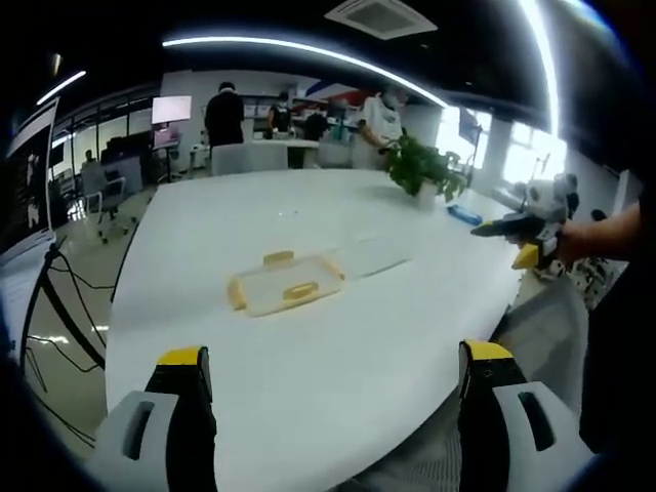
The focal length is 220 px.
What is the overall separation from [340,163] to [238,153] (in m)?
1.964

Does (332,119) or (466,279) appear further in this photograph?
(332,119)

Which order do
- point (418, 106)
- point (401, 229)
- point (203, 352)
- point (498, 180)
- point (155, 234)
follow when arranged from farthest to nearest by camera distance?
1. point (418, 106)
2. point (498, 180)
3. point (401, 229)
4. point (155, 234)
5. point (203, 352)

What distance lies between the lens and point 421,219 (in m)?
0.748

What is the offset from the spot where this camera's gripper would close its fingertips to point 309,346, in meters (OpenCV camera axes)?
(-0.031, 0.087, 0.145)

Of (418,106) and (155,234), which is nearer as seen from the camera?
(155,234)

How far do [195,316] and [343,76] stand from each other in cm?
602.3

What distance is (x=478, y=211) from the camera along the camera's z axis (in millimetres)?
1045

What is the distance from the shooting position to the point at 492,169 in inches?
145.73

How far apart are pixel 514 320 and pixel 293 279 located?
479 millimetres

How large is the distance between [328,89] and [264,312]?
6160 mm

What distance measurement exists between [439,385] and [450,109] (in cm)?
632.7

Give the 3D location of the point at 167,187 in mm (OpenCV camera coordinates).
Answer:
(-809, -284, 796)

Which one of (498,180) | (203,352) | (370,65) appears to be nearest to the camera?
(203,352)

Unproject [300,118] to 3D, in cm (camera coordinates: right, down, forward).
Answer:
(-83.3, -317.4, 471.6)

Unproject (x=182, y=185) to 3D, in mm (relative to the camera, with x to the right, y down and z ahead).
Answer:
(-726, -290, 828)

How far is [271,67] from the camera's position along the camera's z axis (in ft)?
12.103

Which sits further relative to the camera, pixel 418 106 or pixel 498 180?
pixel 418 106

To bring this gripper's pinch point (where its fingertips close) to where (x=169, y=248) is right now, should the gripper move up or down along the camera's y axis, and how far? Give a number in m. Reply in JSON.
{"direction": "up", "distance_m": 0.043}

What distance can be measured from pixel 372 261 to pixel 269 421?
0.373m

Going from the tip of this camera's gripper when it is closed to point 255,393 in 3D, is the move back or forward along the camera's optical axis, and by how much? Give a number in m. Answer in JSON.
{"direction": "forward", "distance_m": 0.073}

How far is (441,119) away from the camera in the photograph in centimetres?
460.2

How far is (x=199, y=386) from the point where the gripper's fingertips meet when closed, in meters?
0.082

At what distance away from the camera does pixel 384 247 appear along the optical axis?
53.0 centimetres

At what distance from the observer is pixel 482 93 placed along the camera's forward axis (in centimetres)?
311.2

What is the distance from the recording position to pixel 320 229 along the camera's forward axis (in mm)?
570

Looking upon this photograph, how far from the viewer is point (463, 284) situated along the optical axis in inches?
17.01
